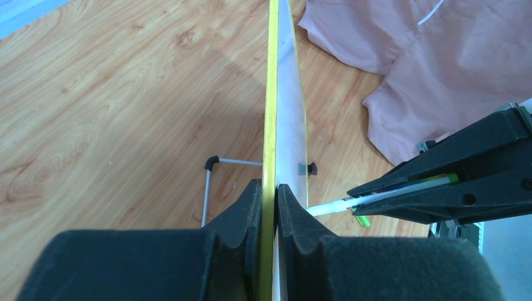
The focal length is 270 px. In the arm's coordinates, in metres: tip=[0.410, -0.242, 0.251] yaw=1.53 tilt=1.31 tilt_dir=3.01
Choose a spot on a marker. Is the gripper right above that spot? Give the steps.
Marker: pixel (342, 205)
Spot straight below the gripper: (210, 236)
Gap right in the image ≈ 0.082 m
Gap up in the image ≈ 0.009 m
Image right, in the arm's axes = (cos(yaw), sin(yaw)) = (cos(1.53), sin(1.53)) = (0.041, 0.999)
Image up, in the arm's axes = (-sin(yaw), cos(yaw)) = (-0.999, 0.041)
Move = gap right × image right + gap up × image up = 0.082 × (0.041, 0.999) + 0.009 × (-0.999, 0.041) = (-0.006, 0.082) m
Target = tip + move = (0.410, -0.242) + (-0.006, 0.082) = (0.404, -0.160) m
Length of the move = √((-0.006)² + 0.082²) = 0.082 m
Lined up (within 0.02 m)? 0.082 ≥ 0.02, so no
